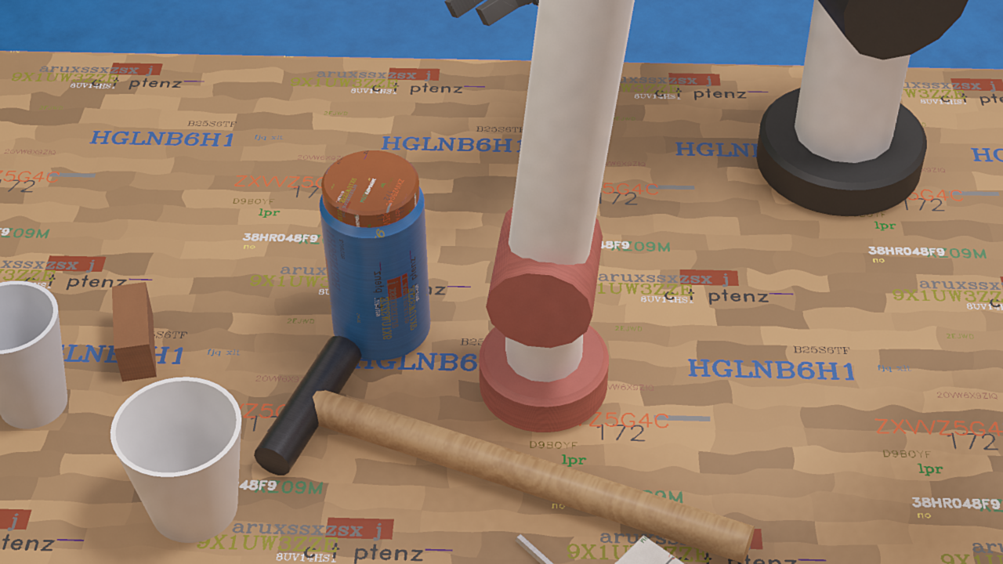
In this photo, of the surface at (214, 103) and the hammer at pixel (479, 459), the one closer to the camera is the hammer at pixel (479, 459).
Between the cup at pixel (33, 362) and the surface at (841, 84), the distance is 24.2 inches.
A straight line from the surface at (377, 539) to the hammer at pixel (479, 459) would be 3.4 inches long.
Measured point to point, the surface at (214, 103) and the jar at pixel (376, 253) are 14.0 inches apart.
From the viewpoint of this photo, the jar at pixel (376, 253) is 43.6 inches away.
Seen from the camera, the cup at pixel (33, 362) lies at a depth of 43.1 inches.
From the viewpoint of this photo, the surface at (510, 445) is 44.6 inches away.
